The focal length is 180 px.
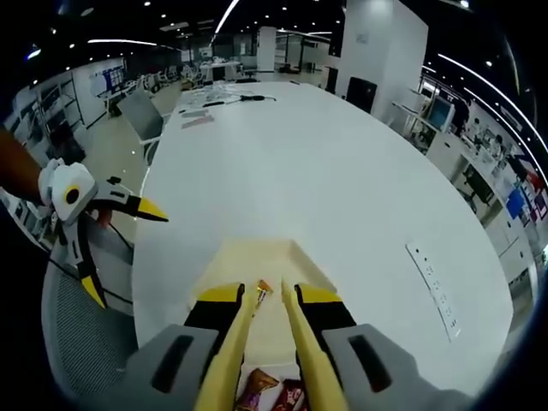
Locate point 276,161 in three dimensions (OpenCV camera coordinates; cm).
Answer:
(1.4, -12.8, 50.5)

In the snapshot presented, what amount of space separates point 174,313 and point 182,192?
286 millimetres

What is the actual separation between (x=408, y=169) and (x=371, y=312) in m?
0.587

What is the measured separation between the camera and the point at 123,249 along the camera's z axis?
0.918ft

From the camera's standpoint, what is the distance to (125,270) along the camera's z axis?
10.35 inches

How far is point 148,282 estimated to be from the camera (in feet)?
0.844

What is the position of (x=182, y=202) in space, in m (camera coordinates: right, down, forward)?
(-0.206, -0.009, 0.388)

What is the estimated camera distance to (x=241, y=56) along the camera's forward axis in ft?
14.275

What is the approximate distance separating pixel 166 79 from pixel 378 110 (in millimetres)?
6643

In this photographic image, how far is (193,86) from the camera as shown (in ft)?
14.262

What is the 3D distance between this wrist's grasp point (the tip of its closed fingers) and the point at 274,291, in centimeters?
16.2

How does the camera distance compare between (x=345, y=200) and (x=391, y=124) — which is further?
(x=391, y=124)

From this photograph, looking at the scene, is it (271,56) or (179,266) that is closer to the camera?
(179,266)

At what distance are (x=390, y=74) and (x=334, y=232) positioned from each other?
278.0cm

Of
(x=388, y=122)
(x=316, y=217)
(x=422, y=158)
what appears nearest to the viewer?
(x=316, y=217)

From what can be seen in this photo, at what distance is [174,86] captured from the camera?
4.723m

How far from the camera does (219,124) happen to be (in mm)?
672

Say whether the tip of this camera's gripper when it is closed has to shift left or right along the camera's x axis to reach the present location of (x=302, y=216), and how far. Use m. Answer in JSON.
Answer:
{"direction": "right", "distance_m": 0.055}

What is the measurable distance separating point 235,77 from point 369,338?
582.9cm

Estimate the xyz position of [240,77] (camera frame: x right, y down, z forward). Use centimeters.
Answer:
(-96.2, -399.7, 452.5)

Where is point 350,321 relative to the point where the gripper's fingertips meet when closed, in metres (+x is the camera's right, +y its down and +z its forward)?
(0.023, -0.005, -0.066)

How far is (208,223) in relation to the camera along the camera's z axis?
1.168ft

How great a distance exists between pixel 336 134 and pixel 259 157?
36.4 centimetres

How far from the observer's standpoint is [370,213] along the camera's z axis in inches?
15.47

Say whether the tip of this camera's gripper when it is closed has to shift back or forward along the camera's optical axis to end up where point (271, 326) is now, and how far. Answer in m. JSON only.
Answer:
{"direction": "forward", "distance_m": 0.102}

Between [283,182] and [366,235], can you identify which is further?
[283,182]

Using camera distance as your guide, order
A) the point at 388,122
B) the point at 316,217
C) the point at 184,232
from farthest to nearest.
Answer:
the point at 388,122
the point at 316,217
the point at 184,232
